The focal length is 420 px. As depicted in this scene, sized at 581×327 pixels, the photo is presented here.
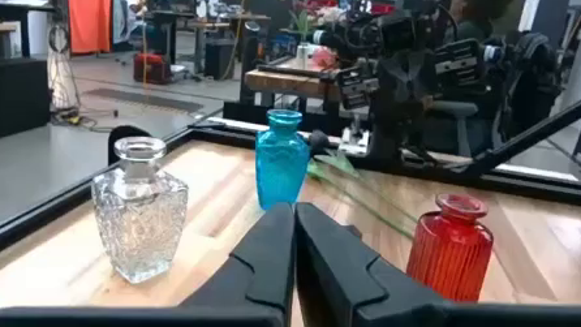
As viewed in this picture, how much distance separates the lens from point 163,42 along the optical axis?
521.5cm

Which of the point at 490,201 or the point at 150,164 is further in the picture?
the point at 490,201

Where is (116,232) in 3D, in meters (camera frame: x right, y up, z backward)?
(-0.161, -0.064, -0.379)

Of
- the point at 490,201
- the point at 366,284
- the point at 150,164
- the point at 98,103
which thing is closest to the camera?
the point at 366,284

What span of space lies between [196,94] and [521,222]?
180.71 inches

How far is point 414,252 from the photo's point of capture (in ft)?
1.070

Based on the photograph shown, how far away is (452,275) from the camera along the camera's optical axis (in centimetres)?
30.5

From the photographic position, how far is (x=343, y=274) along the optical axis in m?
0.070

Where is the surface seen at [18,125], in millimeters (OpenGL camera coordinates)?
(-2140, 295, -3138)

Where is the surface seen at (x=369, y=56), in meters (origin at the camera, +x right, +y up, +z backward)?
(0.117, 0.160, -0.638)

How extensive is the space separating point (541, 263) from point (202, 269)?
39.3 centimetres

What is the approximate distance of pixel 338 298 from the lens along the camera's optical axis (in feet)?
0.225

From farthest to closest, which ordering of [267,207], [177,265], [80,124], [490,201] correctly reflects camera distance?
[80,124] → [490,201] → [267,207] → [177,265]

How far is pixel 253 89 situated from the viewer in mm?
1807

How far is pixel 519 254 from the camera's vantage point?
0.531 m

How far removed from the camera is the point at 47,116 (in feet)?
11.149

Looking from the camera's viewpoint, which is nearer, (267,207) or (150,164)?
(150,164)

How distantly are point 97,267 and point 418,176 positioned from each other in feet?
1.779

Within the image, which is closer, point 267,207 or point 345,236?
point 345,236

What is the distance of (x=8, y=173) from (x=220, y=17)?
11.176ft

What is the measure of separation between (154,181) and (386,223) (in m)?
0.320

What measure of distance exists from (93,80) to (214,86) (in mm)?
1524

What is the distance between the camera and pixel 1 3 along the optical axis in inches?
131.59
